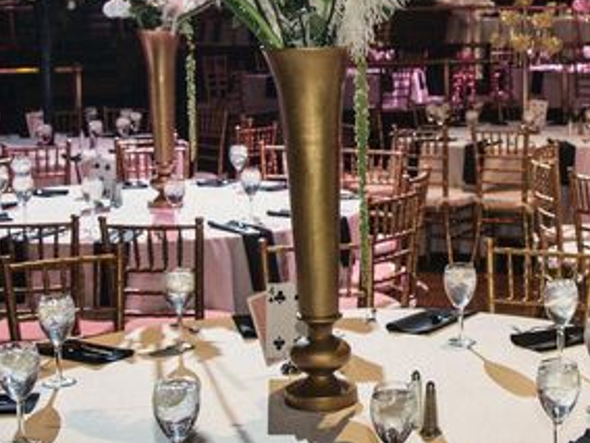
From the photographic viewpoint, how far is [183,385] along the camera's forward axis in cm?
227

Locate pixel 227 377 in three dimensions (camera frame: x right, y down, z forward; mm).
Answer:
(-162, 386, 3087)

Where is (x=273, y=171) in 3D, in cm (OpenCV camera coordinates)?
(-13, -30, 733)

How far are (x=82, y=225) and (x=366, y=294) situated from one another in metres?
1.92

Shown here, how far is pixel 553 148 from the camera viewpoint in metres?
5.81

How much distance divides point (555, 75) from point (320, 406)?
9.80 metres

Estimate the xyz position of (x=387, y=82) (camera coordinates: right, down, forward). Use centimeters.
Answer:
(93, -141, 1217)

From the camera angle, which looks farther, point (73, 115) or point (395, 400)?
point (73, 115)

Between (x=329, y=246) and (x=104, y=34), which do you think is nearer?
(x=329, y=246)

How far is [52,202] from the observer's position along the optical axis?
5.80 metres

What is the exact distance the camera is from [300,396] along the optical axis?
9.29 ft

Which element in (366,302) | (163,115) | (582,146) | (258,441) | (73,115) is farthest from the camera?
(73,115)

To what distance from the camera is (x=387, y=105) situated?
38.2 ft

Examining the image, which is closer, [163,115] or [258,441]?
[258,441]

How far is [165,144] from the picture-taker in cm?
562

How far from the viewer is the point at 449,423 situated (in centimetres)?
265

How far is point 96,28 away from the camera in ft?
52.3

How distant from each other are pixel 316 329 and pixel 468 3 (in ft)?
31.8

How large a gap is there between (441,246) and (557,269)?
426cm

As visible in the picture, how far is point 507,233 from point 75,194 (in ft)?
11.2

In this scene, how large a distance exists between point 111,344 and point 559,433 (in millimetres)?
1405

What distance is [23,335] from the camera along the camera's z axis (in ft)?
15.5

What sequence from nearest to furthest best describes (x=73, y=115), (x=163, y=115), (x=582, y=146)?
1. (x=163, y=115)
2. (x=582, y=146)
3. (x=73, y=115)
